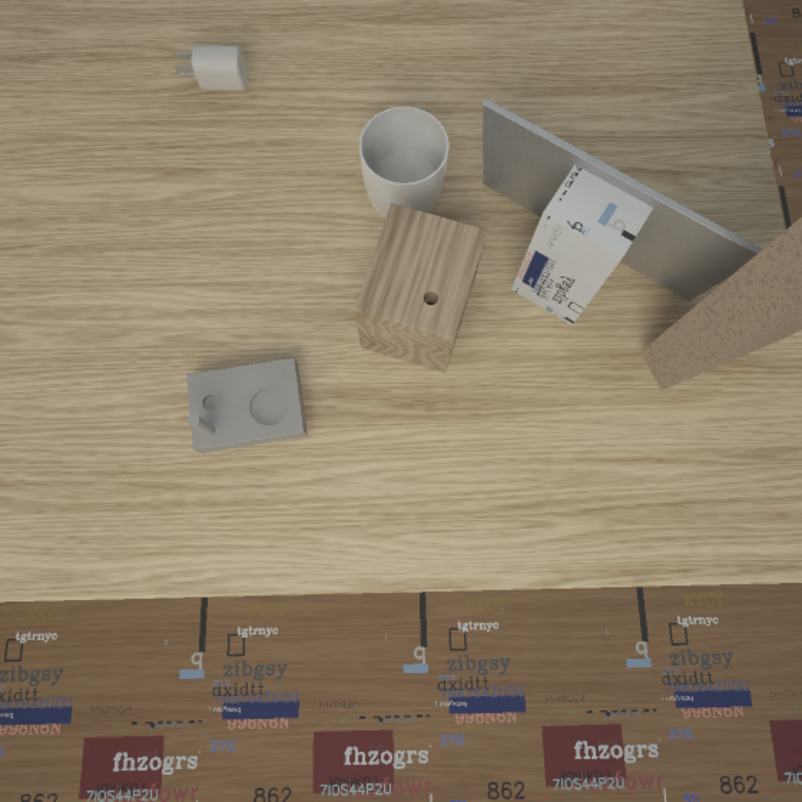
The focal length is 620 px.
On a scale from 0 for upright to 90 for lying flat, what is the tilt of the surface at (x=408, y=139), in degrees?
4
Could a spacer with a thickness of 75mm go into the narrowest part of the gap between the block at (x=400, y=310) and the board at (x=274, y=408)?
no
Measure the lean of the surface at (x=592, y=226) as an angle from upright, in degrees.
90
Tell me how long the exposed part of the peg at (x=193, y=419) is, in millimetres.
35
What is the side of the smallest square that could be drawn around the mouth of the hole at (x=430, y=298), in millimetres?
9
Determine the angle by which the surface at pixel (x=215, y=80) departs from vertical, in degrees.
0
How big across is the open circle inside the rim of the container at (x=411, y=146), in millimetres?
59
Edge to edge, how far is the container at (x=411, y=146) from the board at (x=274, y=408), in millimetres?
131
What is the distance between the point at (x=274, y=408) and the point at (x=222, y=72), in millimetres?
269
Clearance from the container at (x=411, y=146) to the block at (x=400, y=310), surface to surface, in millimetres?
26
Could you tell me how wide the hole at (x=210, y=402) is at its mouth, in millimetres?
10
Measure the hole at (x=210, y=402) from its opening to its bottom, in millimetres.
4
